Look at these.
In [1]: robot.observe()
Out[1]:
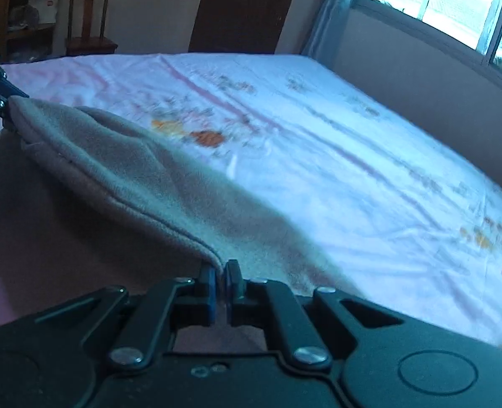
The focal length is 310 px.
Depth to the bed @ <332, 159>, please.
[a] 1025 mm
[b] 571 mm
[b]
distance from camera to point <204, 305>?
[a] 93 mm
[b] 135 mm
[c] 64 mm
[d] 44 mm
[a]
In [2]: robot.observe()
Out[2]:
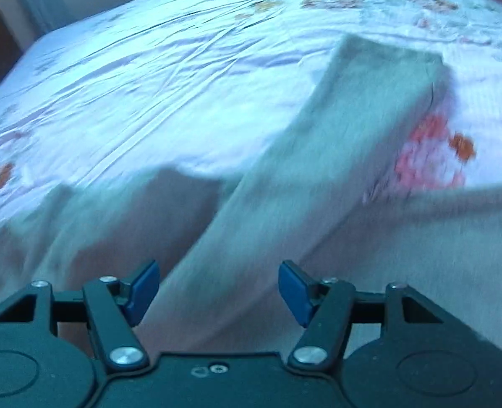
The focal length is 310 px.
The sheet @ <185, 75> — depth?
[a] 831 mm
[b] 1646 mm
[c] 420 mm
[c]
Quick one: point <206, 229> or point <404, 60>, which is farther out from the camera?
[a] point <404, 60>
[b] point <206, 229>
[a]
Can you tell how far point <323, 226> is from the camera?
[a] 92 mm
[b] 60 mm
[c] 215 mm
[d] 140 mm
[c]
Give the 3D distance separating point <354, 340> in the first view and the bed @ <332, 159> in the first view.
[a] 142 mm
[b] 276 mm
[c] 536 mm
[c]
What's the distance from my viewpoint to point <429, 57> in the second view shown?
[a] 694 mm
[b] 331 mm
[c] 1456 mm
[b]
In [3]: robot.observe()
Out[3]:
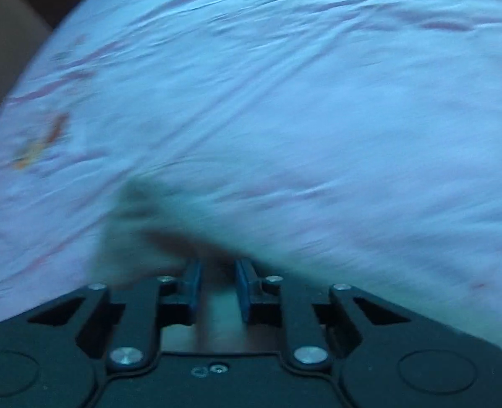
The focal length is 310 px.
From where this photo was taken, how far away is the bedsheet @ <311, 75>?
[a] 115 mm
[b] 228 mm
[b]
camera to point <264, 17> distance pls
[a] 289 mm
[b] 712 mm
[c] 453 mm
[a]
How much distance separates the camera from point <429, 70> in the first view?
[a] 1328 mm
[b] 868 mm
[a]
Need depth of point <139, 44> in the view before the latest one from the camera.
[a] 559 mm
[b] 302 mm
[a]
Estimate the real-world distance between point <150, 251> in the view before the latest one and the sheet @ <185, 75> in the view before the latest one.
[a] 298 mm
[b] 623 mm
[a]
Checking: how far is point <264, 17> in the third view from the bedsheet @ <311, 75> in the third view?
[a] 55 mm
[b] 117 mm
[b]
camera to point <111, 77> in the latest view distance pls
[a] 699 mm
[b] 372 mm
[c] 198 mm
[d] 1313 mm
[b]
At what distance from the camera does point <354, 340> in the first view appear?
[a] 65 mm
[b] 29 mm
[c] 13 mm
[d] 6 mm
[a]
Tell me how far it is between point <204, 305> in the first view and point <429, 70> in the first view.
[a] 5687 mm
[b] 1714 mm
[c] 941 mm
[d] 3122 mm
[b]
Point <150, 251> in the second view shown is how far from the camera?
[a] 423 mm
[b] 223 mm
[b]
